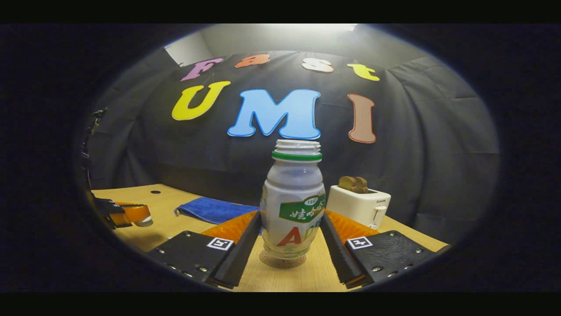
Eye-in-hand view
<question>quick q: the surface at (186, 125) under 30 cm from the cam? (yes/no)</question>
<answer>No.</answer>
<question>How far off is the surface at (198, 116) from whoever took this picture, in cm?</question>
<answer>49.7 cm.</answer>
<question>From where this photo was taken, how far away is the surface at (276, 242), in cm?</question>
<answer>11.7 cm.</answer>
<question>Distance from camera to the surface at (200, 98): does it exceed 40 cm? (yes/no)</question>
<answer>Yes.</answer>
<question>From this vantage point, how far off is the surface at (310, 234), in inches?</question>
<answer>4.6 in.</answer>
